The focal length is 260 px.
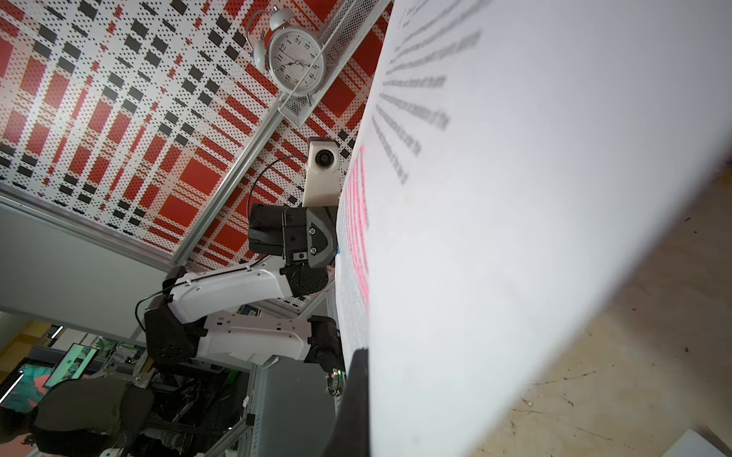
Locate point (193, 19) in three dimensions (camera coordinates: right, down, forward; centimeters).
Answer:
(-33.6, -36.7, 49.0)

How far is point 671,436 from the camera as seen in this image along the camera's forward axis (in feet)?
0.83

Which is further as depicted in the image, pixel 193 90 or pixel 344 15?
pixel 193 90

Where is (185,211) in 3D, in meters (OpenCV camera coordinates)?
(-0.481, -0.032, 0.672)

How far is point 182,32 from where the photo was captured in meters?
0.50

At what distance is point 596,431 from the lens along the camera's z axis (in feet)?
0.94

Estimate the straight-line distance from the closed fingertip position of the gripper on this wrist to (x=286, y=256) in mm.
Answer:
242

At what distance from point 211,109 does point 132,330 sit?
805 millimetres

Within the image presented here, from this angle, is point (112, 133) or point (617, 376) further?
point (112, 133)

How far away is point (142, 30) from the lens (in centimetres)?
48.1

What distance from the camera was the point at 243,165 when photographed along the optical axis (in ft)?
2.07

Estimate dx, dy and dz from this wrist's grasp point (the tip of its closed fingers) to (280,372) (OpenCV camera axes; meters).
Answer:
(-0.290, 0.403, 0.749)

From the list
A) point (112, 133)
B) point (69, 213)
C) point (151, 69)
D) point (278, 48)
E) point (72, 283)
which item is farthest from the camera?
point (72, 283)

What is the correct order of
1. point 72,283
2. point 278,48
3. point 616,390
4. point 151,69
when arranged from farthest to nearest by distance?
point 72,283 → point 151,69 → point 278,48 → point 616,390

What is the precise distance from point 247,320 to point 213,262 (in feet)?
1.22

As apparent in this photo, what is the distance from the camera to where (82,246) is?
67.1 cm

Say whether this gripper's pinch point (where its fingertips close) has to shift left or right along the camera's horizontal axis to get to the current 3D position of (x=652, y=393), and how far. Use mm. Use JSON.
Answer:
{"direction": "right", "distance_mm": 298}

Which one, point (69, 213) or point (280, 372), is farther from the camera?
point (280, 372)

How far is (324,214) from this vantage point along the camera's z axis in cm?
29.0

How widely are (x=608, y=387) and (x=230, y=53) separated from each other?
2.585 feet

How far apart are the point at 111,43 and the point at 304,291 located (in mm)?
568

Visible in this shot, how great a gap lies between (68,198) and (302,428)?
2.479 ft

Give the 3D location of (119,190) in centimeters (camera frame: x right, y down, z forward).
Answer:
(-59.6, -7.5, 61.1)

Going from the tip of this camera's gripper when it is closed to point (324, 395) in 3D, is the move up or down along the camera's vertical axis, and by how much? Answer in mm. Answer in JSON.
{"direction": "down", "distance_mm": 351}

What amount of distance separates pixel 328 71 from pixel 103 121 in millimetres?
484

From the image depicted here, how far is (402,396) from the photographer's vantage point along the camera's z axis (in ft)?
0.22

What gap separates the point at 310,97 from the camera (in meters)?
0.54
